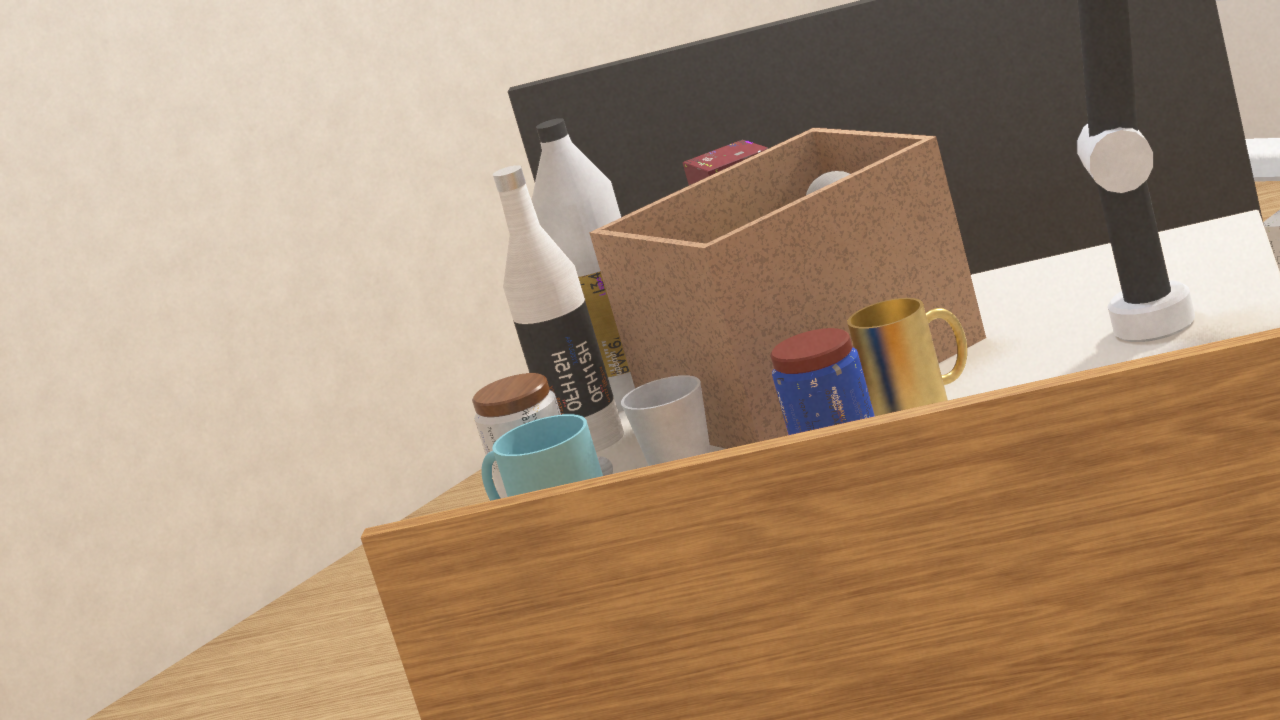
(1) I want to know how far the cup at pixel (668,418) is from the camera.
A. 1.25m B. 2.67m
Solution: B.
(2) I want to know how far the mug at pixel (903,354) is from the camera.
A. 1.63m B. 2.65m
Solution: B.
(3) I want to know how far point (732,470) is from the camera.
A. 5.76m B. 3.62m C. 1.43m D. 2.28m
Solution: D.
